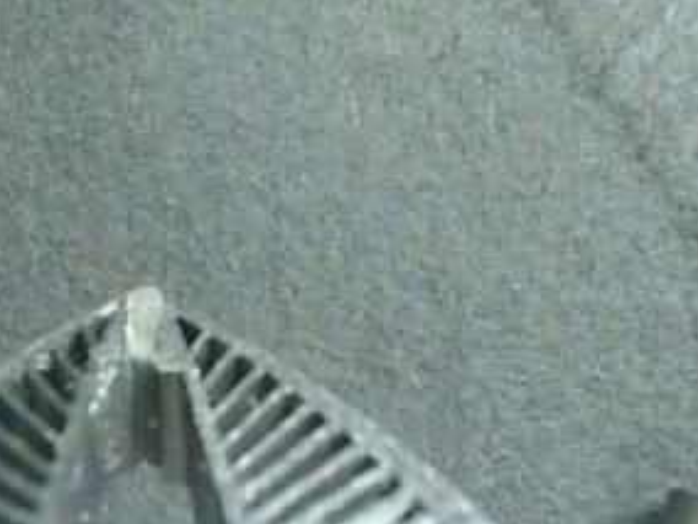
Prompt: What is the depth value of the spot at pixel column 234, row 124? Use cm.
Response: 16.2 cm from the camera.

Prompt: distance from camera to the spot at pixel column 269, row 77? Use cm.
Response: Its depth is about 16.4 cm.

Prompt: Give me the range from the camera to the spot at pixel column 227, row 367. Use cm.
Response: Maybe 11.4 cm.

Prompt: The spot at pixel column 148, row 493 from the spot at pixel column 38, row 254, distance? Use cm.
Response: My estimate is 3.6 cm.

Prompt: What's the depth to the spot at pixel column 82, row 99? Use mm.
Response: Somewhere near 159 mm.

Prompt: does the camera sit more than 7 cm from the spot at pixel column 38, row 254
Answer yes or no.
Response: Yes

